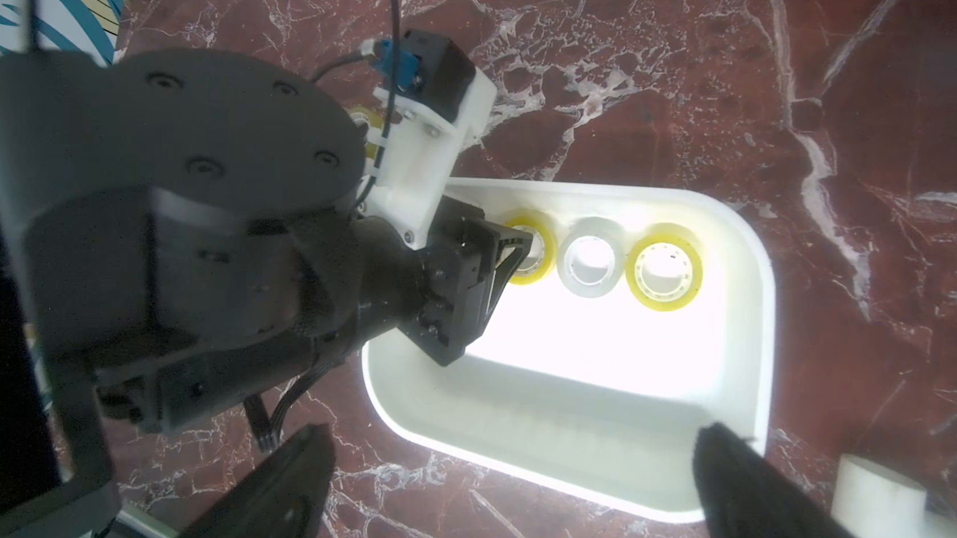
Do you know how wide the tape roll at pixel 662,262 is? The tape roll at pixel 662,262 is approximately 48 mm in width.
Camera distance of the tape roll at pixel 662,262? The distance between the lens and the tape roll at pixel 662,262 is 262 mm.
